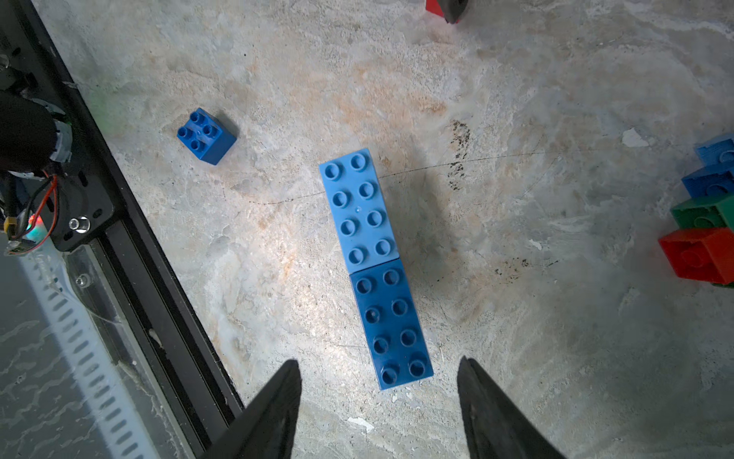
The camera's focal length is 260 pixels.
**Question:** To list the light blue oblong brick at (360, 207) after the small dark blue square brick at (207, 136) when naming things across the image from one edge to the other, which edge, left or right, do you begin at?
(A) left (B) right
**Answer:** (A) left

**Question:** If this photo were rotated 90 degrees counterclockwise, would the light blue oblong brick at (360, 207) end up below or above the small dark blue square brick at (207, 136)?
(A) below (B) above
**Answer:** (B) above

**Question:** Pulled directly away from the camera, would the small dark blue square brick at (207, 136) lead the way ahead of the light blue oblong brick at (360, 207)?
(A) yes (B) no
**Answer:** (A) yes

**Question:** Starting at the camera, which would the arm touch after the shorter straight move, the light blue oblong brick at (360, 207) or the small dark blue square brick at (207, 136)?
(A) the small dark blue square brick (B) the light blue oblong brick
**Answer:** (B) the light blue oblong brick

